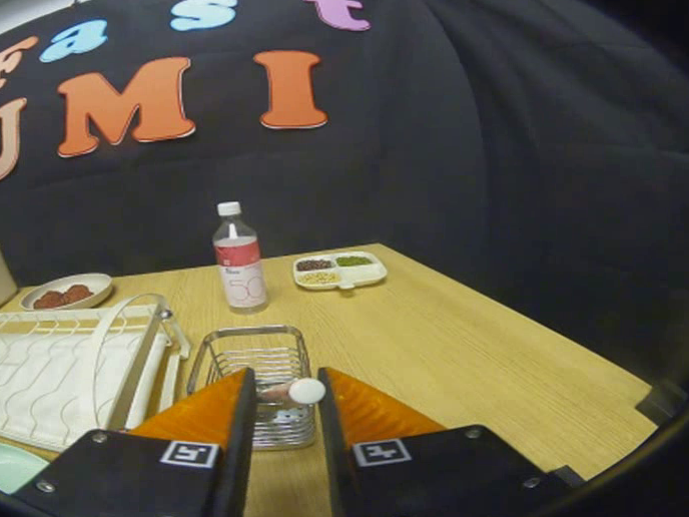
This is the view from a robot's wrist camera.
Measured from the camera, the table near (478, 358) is 335 mm away.
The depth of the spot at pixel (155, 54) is 509 mm.
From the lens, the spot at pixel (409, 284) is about 517 mm away.
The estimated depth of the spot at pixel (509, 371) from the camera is 307 mm.
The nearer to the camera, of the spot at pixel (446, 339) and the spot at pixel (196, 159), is the spot at pixel (446, 339).
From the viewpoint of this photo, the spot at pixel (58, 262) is 572 mm away.
